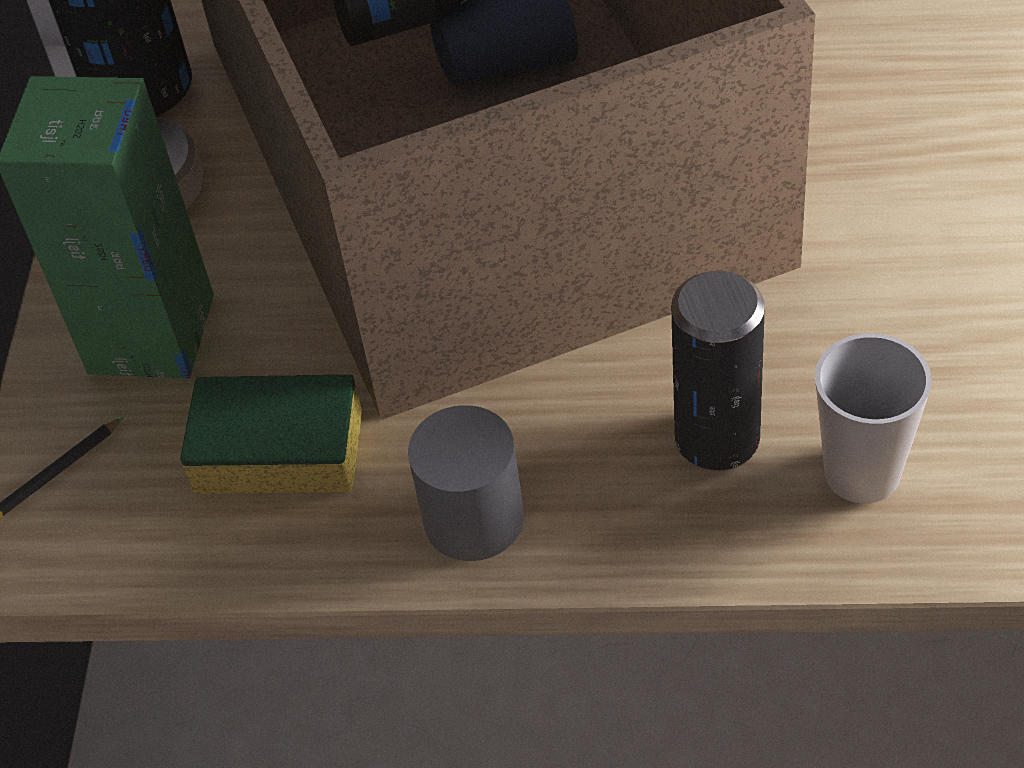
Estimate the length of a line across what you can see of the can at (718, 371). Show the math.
Actual size ≈ 5.2 cm
Opposite edges: (673, 371), (762, 371)
Size in pixels = 762 - 673 = 89 px
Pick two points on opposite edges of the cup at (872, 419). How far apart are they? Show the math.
Actual size ≈ 6.0 cm
Opposite edges: (817, 401), (915, 433)
Size in pixels = √((915 - 817)² + (433 - 401)²) = 103 px
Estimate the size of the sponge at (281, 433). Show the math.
Actual size ≈ 10.7 cm
Opposite edges: (185, 435), (358, 433)
Size in pixels = √((358 - 185)² + (435 - 433)²) = 173 px
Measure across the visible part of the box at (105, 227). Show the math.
Actual size ≈ 10.2 cm
Opposite edges: (34, 251), (183, 202)
Size in pixels = √((183 - 34)² + (251 - 202)²) = 157 px
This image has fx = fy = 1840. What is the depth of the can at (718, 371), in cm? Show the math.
Depth = focal length × actual size / size in pixels = 1840 × 5.2 / 89 = 107.5 cm
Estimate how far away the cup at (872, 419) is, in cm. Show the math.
Depth = focal length × actual size / size in pixels = 1840 × 6.0 / 103 = 107.2 cm
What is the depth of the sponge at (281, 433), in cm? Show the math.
Depth = focal length × actual size / size in pixels = 1840 × 10.7 / 173 = 113.8 cm
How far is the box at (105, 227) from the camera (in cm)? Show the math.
Depth = focal length × actual size / size in pixels = 1840 × 10.2 / 157 = 119.5 cm
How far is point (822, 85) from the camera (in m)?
1.337
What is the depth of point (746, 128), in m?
1.109
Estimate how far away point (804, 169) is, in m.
1.158
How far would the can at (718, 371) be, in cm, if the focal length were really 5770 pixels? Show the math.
Depth = focal length × actual size / size in pixels = 5770 × 5.2 / 89 = 337.1 cm
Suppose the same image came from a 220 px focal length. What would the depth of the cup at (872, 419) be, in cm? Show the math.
Depth = focal length × actual size / size in pixels = 220 × 6.0 / 103 = 12.8 cm
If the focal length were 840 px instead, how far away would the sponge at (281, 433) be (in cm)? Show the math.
Depth = focal length × actual size / size in pixels = 840 × 10.7 / 173 = 52.0 cm
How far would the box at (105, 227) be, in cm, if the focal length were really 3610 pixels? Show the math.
Depth = focal length × actual size / size in pixels = 3610 × 10.2 / 157 = 234.5 cm
